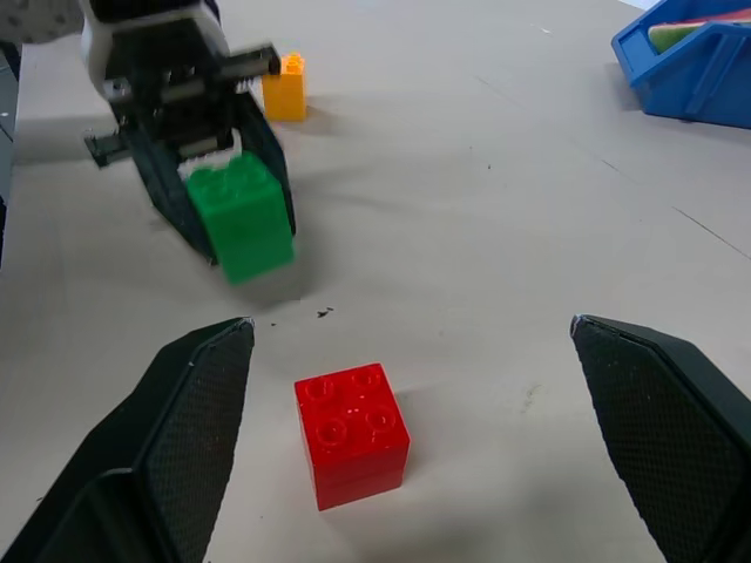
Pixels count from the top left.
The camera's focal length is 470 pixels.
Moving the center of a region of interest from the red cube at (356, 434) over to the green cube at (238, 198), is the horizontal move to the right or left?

left

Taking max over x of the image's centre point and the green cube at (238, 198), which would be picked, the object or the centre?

the centre

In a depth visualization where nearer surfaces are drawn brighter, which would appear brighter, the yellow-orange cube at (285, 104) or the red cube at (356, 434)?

the red cube

